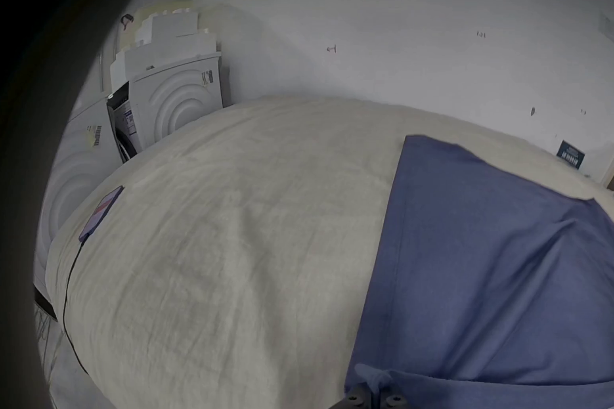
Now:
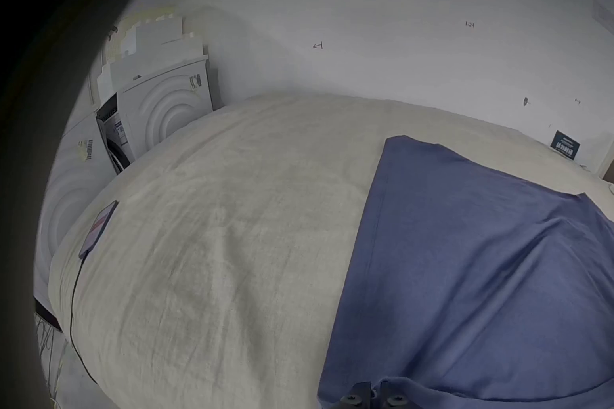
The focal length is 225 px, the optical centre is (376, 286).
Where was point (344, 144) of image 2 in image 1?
[363, 139]
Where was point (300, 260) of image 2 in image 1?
[325, 243]
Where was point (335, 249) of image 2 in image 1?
[362, 233]
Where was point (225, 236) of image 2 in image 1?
[241, 217]
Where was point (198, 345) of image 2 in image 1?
[205, 328]
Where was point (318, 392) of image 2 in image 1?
[346, 381]
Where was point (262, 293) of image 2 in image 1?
[282, 273]
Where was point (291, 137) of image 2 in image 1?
[308, 131]
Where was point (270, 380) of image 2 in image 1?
[290, 369]
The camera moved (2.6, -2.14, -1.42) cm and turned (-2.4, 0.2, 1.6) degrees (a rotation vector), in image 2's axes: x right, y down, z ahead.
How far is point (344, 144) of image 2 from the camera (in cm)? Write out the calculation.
Same point in image 1: (363, 139)
Lens distortion: too large to triangulate
Depth by eye ≈ 35.7 cm
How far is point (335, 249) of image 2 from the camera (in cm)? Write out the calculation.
Same point in image 1: (362, 233)
Lens distortion: small
With the camera's turn undone = (362, 233) rotated by (2.4, -0.2, -1.6) degrees = (359, 223)
Shift in y = 223 - 249 = -26 px
Pixels from centre = 223 - 286 = -63 px
Depth = (focal length · move down - pixels from centre · move ahead) / shift = (225 · (-2.14) - (-63) · (-1.42)) / (-26) = (-481.5 - 89.46) / (-26) = -570.96 / (-26) = 22.0 cm
